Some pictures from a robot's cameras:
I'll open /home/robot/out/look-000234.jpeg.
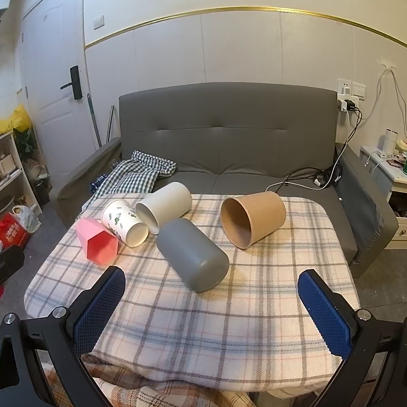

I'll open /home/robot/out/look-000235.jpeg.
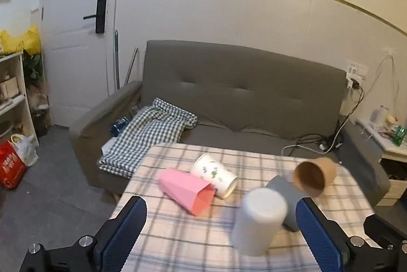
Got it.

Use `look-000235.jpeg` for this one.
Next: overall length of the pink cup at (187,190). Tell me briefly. Best guess, 11.3 cm.
